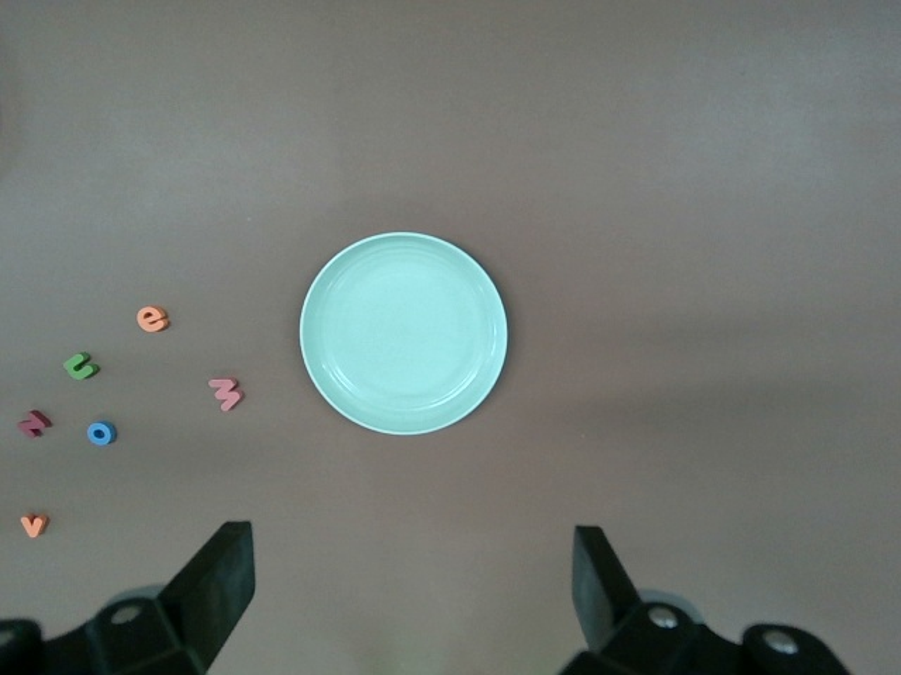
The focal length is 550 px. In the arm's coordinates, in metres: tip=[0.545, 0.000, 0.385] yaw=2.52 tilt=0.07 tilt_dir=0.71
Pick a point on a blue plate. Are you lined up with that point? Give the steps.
Blue plate: at (401, 317)
Where the gripper would land: (445, 328)
Error right in the picture ≈ -0.043 m
Error up in the picture ≈ 0.011 m
Picture right, in the arm's axes = (cos(yaw), sin(yaw)) = (cos(2.52), sin(2.52)) = (-0.813, 0.582)
Picture up, in the arm's axes = (-sin(yaw), cos(yaw)) = (-0.582, -0.813)
Move = error right × picture right + error up × picture up = -0.043 × (-0.813, 0.582) + 0.011 × (-0.582, -0.813) = (0.029, -0.034) m
Goal = tip + move = (0.545, 0.000) + (0.029, -0.034) = (0.574, -0.034) m
Distance to move = √(0.029² + (-0.034)²) = 0.045 m
Lined up (within 0.02 m)? 0.045 ≥ 0.02, so no
